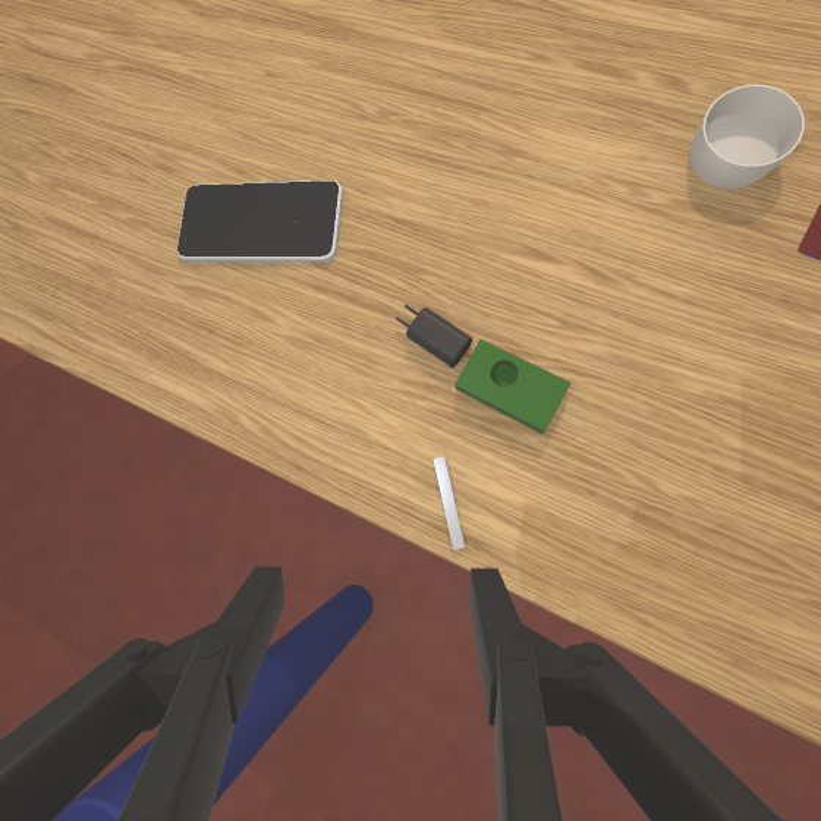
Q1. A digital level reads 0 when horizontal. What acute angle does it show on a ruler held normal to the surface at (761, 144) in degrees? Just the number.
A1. 90

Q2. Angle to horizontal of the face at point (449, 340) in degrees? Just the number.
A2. 0

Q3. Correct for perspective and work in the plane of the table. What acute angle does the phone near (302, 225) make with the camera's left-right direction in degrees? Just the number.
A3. 5

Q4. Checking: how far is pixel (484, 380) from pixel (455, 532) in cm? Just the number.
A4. 12.1

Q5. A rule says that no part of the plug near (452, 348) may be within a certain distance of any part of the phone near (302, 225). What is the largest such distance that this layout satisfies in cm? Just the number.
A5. 8.7

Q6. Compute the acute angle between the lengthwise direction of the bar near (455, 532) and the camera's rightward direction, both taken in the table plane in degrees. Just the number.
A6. 78

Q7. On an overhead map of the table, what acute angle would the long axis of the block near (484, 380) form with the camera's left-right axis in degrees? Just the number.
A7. 30

